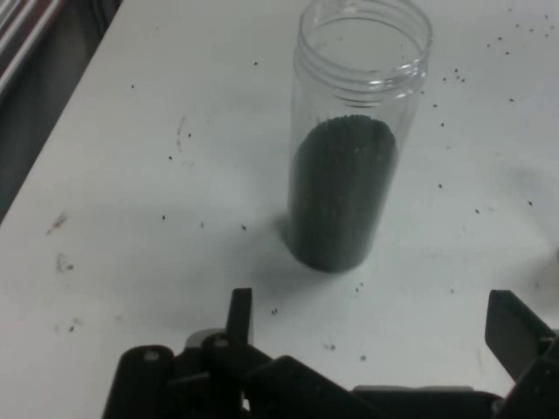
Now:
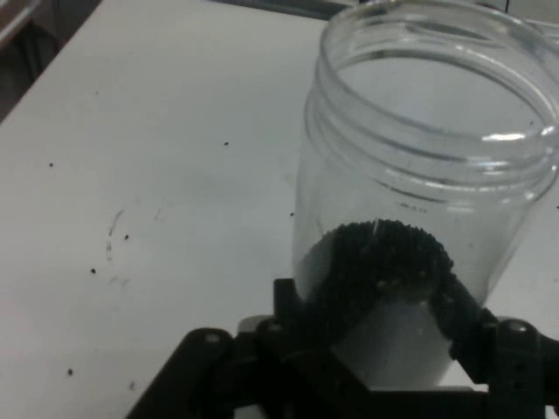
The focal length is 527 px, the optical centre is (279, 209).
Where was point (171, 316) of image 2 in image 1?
[223, 185]
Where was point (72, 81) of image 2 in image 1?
[137, 19]
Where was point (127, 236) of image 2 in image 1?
[189, 135]
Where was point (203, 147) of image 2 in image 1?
[239, 67]
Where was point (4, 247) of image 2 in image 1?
[110, 144]
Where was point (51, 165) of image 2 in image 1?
[132, 86]
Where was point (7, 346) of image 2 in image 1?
[123, 204]
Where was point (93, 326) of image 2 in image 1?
[174, 191]
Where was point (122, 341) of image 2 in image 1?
[194, 200]
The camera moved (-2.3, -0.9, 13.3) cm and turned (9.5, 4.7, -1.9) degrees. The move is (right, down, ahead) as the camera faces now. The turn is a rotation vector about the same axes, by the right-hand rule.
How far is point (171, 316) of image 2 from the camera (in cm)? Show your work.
In image 1: (223, 185)
Lens distortion: small
Without the rotation = (223, 185) rotated by (-9.5, -4.7, 1.9) degrees = (178, 270)
Shift in y = 270 - 316 = -46 px
Pixels from centre = 270 - 209 = 61 px
Depth = (focal length * move down - pixels from centre * move ahead) / shift = (527 * (-0.9) - 61 * 13.3) / (-46) = (-474.3 - 811.3) / (-46) = -1285.6 / (-46) = 27.9 cm
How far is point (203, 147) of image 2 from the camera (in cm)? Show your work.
In image 1: (239, 67)
Lens distortion: small
Without the rotation = (239, 67) rotated by (-9.5, -4.7, 1.9) degrees = (200, 155)
Shift in y = 155 - 147 = 8 px, too small to triangulate
Depth by eye ~ 37.2 cm
